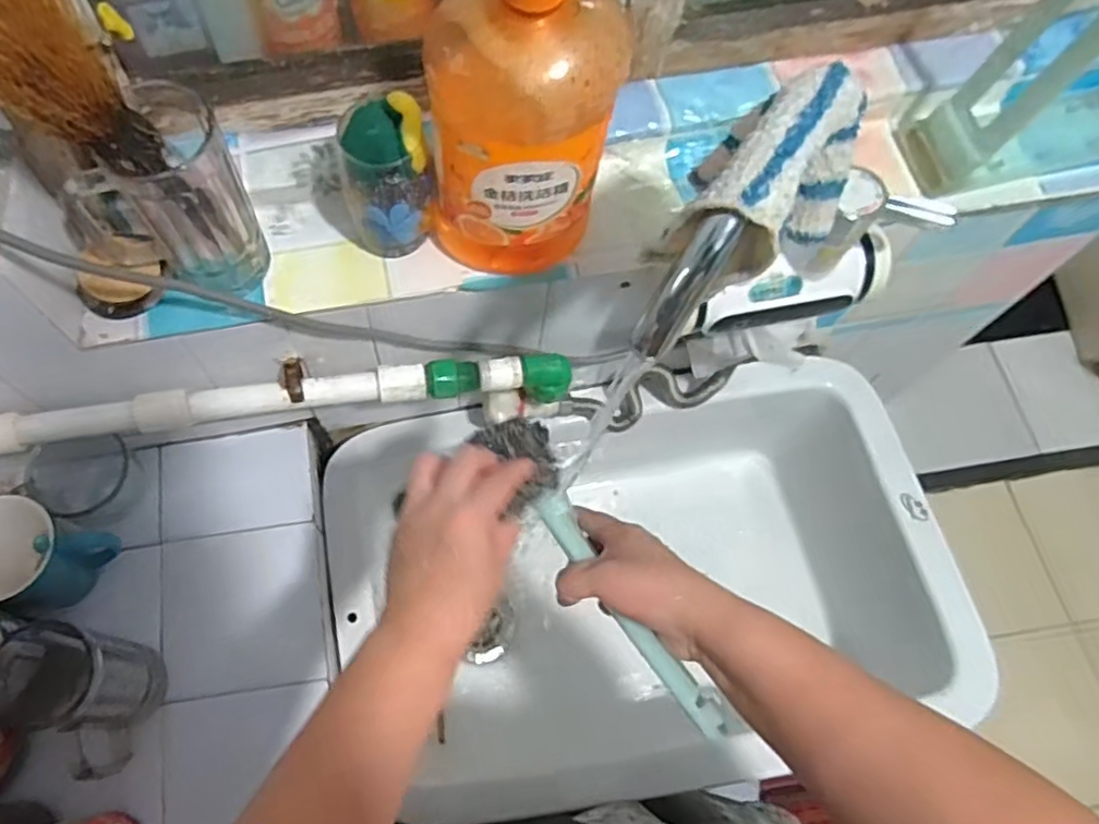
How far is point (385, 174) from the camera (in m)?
0.49
